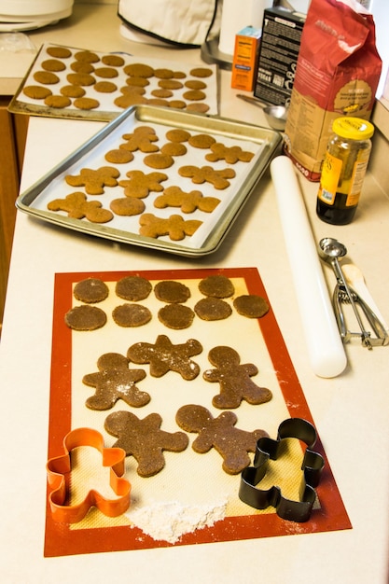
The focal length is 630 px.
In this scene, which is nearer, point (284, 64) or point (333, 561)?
point (333, 561)

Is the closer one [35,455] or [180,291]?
[35,455]

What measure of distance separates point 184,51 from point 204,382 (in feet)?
3.99

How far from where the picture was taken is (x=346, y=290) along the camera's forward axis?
909 mm

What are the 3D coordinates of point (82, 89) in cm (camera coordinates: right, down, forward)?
(-26, -47, 145)

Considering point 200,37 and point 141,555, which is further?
point 200,37

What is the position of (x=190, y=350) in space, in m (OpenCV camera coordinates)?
(0.00, 0.08, 0.81)

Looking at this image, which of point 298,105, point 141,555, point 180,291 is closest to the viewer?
point 141,555

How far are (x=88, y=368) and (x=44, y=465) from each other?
0.15 metres

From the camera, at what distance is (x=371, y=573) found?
1.94ft

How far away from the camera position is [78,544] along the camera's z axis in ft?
1.94

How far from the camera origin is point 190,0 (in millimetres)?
1604

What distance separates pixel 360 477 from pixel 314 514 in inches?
2.9

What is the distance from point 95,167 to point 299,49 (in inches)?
17.3

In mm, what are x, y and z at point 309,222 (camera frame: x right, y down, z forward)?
(192, -117, 1052)

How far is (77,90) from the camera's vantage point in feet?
4.69

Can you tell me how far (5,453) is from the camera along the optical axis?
0.67 meters

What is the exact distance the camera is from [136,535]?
23.9 inches

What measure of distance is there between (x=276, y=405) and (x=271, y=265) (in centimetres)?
29

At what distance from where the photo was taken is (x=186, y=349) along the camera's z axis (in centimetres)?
81

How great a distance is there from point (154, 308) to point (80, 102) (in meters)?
0.70

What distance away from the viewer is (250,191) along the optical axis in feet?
3.58

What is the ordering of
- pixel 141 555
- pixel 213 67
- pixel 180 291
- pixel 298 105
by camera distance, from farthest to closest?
pixel 213 67, pixel 298 105, pixel 180 291, pixel 141 555
